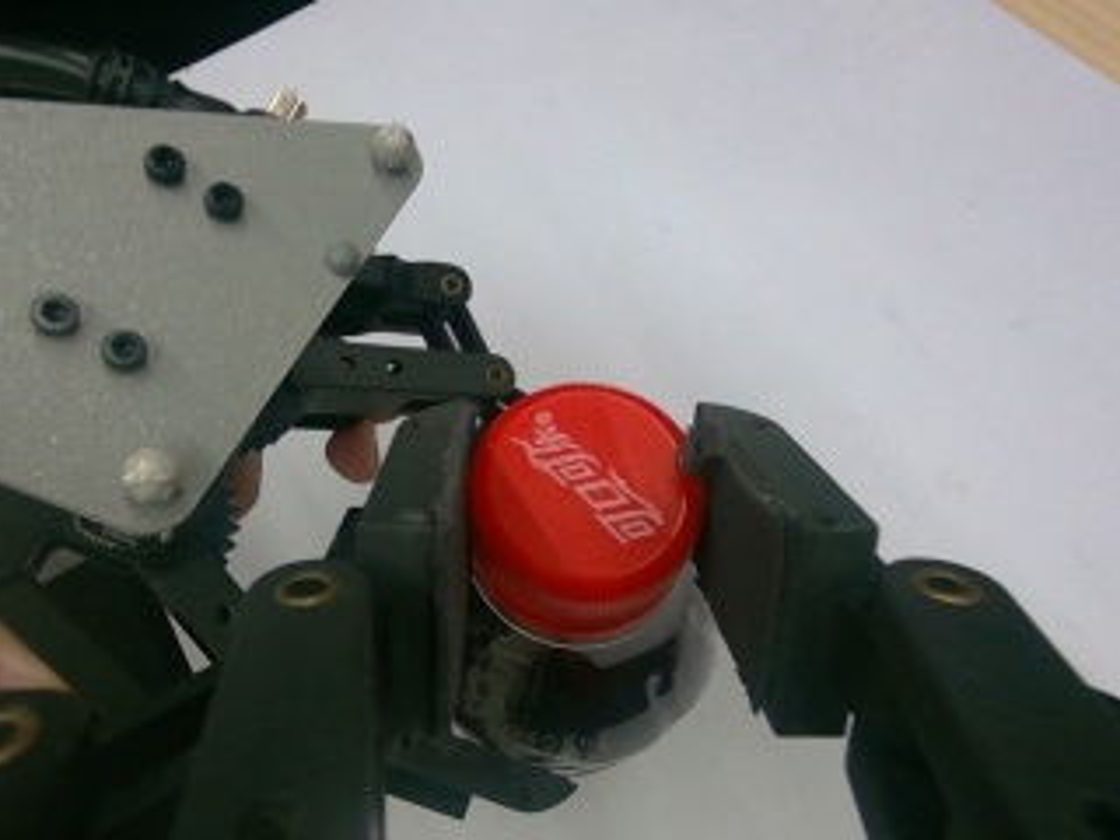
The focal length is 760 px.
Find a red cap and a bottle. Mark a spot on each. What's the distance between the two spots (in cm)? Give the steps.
Red cap: pixel (582, 495), depth ≈ 9.3 cm
Bottle: pixel (586, 663), depth ≈ 12.4 cm
Offset in the image plane ≈ 3.1 cm
Depth offset = 12.4 − 9.3 = 3.1 cm
Distance = √(offset in the image plane² + depth offset²) = √(3.1² + 3.1²) = 4.4 cm
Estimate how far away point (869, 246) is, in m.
0.34
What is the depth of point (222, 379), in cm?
8.8
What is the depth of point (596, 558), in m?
0.10
